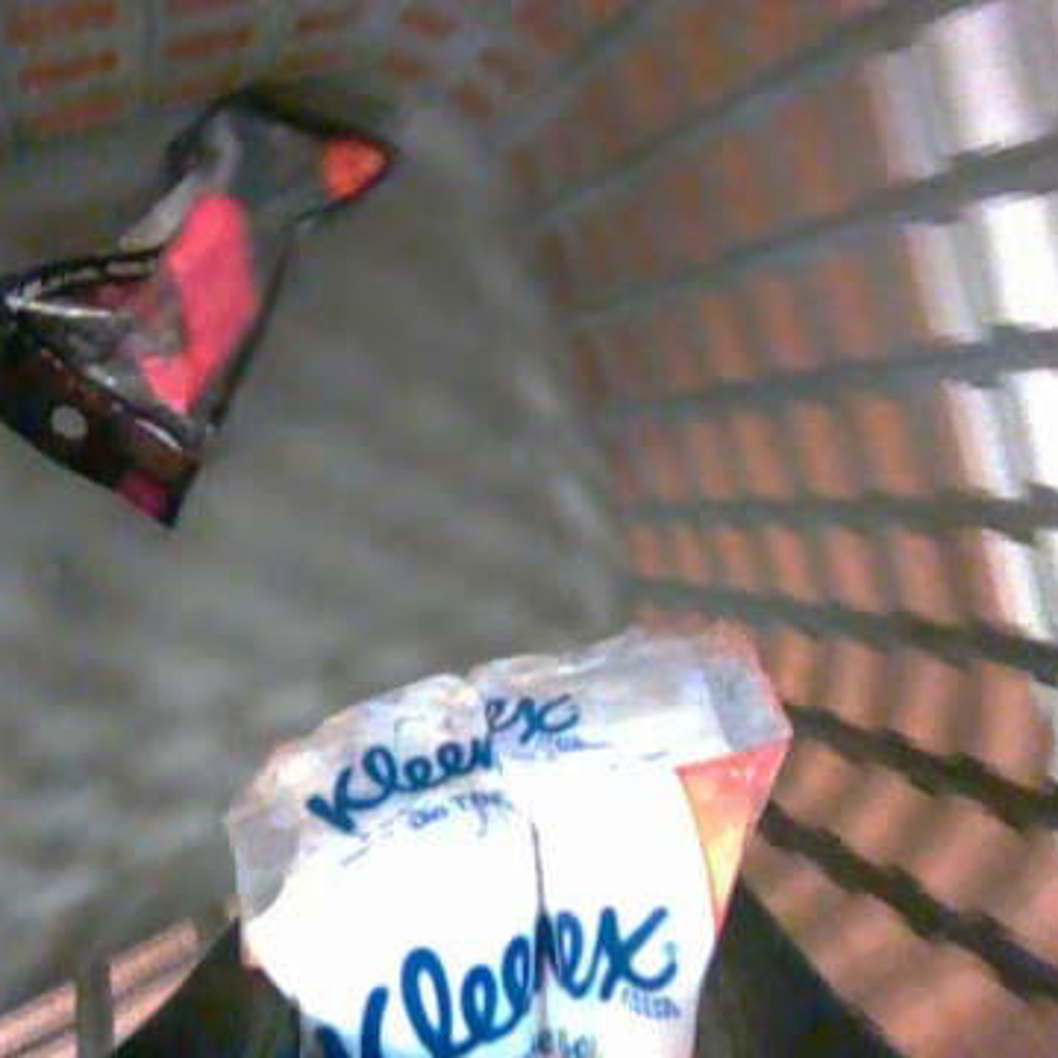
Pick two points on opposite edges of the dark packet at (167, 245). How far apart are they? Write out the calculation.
Actual span: about 12.2 cm
Edges: (43, 450), (263, 89)
Span in the image = sqrt((263 - 43)^2 + (450 - 89)^2) = 423 px
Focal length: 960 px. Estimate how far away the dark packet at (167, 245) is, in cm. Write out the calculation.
Depth = focal length * actual span / span in the image = 960 * 12.2 / 423 = 27.7 cm
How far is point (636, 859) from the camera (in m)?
0.066
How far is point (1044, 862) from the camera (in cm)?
19.8
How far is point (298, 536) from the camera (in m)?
0.313
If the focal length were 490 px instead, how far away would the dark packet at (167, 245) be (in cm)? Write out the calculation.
Depth = focal length * actual span / span in the image = 490 * 12.2 / 423 = 14.1 cm
